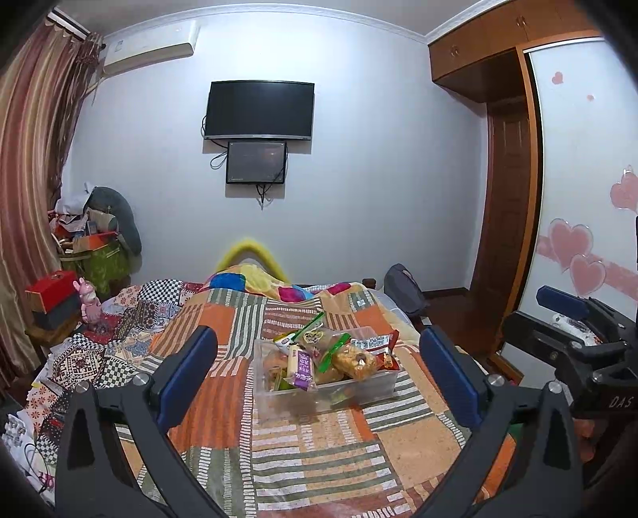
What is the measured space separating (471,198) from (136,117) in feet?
9.695

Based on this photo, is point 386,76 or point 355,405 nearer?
point 355,405

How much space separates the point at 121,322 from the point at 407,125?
7.299 feet

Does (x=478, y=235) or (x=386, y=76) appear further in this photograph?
(x=478, y=235)

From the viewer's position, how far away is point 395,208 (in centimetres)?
183.7

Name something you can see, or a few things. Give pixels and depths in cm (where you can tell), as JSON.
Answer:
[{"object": "red packet", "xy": [384, 345], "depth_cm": 40.4}, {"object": "red box", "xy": [52, 289]}, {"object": "purple-labelled bar", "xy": [302, 367], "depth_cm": 36.1}, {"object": "bed", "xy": [303, 458], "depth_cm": 26.8}, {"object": "clear plastic bin", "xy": [361, 393]}, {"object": "wardrobe", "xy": [578, 179]}]

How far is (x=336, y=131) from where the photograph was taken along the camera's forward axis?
1578 millimetres

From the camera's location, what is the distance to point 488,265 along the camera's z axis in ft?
6.222

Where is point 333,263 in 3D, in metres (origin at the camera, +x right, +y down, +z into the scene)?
(0.106, 0.047, 1.858)

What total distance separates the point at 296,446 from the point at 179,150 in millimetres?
1763

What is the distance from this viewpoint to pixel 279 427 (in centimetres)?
33.2

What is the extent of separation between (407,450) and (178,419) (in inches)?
14.00

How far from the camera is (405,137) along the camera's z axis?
1688 millimetres

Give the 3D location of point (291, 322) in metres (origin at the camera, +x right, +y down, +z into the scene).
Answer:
(-0.088, 0.203, 0.743)

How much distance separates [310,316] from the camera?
790 mm

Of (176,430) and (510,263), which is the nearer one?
(176,430)

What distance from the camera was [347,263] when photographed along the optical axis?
188.2cm

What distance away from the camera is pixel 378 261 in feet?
6.349
